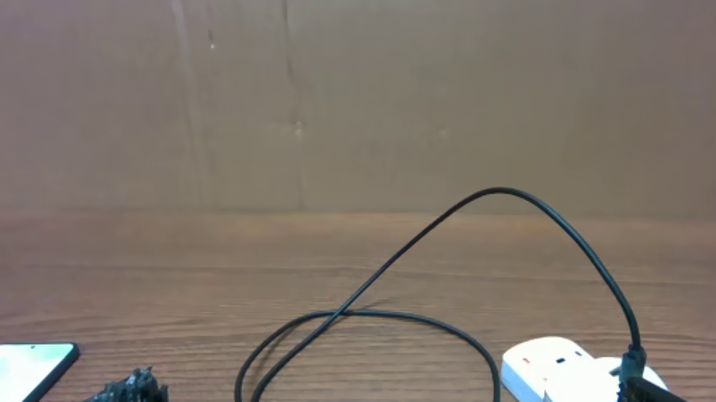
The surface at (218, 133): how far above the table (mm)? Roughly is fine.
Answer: It's 109 mm up.
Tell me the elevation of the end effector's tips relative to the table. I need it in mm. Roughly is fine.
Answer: The drop is 183 mm.
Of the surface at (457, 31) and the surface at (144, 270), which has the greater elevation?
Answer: The surface at (457, 31) is higher.
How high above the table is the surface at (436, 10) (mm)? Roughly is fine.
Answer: Its height is 254 mm.
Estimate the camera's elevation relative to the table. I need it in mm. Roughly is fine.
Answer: It's 256 mm up.
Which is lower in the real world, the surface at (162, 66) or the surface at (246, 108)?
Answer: The surface at (246, 108) is lower.
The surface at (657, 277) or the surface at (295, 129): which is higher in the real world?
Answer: It's the surface at (295, 129).
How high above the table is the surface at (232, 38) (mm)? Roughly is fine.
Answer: Its height is 227 mm.
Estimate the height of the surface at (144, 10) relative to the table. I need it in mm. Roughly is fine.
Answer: Its height is 260 mm.
